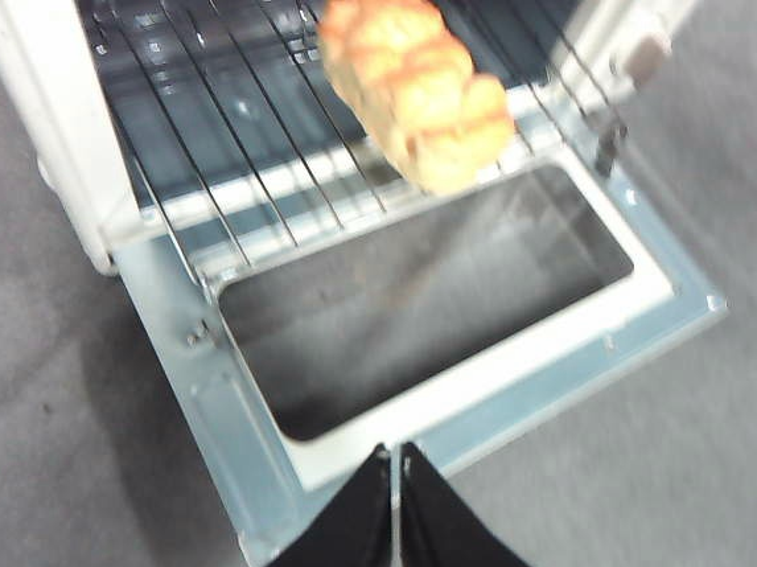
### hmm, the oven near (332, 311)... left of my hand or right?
Left

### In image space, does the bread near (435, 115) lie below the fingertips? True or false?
False

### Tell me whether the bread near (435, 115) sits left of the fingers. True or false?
False

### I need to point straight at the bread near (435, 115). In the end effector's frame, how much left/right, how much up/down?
Right by 17 millimeters and up by 63 millimeters

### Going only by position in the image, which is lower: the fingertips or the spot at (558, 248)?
The fingertips

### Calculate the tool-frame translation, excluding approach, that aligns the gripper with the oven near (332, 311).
Left by 37 millimeters and down by 43 millimeters

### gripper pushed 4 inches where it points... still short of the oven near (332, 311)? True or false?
True

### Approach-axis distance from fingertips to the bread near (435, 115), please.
~164 millimeters

